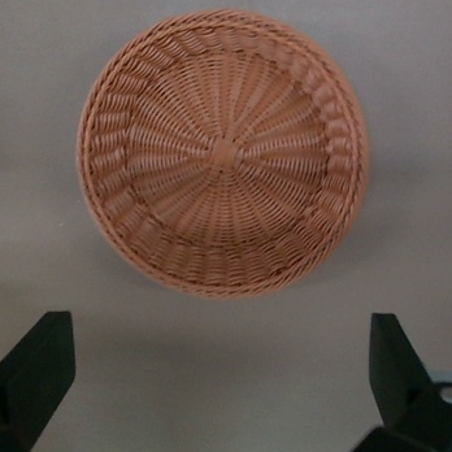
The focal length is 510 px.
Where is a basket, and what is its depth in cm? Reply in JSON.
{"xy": [224, 148], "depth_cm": 54.4}
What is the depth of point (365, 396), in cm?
60.6
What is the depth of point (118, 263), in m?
0.587
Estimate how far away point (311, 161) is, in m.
0.543
